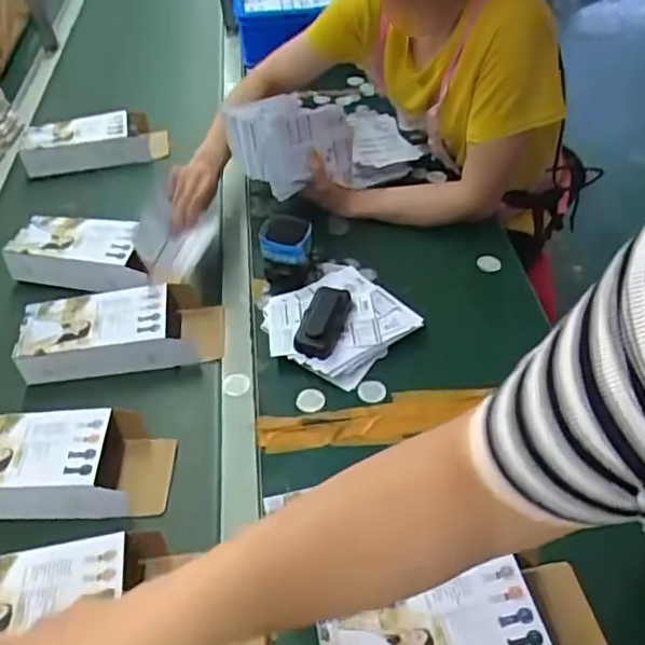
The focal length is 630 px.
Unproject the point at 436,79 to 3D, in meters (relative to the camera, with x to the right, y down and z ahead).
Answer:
(0.176, -0.376, 0.978)

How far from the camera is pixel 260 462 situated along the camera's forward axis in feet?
2.42

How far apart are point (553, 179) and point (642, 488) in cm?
88.2

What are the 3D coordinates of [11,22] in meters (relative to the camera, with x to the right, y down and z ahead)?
(-0.804, -0.777, 1.636)

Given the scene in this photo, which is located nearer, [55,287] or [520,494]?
[520,494]

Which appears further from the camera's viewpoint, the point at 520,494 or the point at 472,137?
the point at 472,137

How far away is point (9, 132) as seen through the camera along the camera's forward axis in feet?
4.20

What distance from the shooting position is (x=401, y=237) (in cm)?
104.6

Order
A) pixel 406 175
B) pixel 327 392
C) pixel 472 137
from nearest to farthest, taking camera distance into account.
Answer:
1. pixel 327 392
2. pixel 472 137
3. pixel 406 175

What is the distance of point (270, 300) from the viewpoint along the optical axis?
2.897 feet

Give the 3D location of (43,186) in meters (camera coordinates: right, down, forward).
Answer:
(-0.506, -0.248, 1.149)

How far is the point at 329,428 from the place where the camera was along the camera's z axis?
2.462ft

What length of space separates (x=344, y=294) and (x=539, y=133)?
0.39 m

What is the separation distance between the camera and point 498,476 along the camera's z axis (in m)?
0.34

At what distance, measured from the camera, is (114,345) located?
2.630 ft

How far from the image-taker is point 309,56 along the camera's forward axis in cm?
121.0

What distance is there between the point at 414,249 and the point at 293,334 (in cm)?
32.1

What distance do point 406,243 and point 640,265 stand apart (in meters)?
0.80

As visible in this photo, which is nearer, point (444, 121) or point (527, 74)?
point (527, 74)

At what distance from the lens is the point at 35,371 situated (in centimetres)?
81.8

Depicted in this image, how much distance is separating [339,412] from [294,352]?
10.7 centimetres

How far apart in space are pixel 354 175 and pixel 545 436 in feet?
2.78

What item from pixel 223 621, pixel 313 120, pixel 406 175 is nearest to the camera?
pixel 223 621
